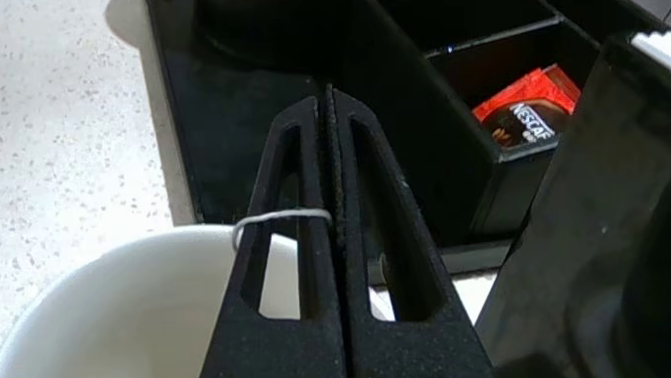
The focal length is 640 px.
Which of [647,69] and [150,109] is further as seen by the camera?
[150,109]

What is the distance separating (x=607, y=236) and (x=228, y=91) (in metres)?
0.231

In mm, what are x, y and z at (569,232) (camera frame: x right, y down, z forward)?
(63, 12, 184)

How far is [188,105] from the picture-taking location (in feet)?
1.100

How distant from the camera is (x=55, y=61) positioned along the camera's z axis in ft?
1.195

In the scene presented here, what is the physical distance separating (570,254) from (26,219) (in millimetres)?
210

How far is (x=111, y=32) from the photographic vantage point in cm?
39.9

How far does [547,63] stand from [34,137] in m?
0.258

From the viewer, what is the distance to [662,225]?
15.8 cm

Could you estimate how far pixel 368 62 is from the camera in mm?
338

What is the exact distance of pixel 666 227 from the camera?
0.515ft

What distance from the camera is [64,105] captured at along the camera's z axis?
328 millimetres

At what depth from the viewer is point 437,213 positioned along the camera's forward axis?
28.8 centimetres

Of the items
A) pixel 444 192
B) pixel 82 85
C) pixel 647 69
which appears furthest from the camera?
pixel 82 85

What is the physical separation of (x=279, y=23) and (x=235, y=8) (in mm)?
32

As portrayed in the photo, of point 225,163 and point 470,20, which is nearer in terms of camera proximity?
point 225,163

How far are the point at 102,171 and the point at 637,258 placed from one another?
223 millimetres

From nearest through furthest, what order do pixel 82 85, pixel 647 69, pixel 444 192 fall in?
pixel 647 69
pixel 444 192
pixel 82 85

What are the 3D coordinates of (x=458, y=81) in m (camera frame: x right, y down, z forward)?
(0.059, -0.052, 0.315)

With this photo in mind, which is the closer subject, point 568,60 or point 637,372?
point 637,372

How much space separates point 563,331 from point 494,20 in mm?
233

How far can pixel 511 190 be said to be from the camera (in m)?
0.255

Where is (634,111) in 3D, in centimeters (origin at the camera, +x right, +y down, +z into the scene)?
(7.0, -1.8, 15.7)
